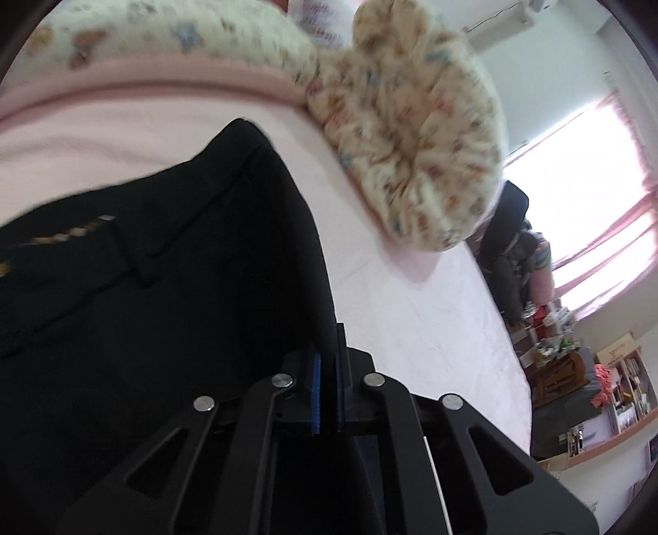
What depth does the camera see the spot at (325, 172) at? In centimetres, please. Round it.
38cm
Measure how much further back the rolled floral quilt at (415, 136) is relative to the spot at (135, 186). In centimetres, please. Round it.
21cm
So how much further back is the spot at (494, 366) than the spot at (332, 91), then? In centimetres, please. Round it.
25cm
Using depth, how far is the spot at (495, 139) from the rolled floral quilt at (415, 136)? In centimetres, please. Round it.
14cm
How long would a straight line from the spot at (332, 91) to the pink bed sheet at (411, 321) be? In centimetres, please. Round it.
41cm
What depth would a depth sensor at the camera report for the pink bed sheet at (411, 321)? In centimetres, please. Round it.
37cm
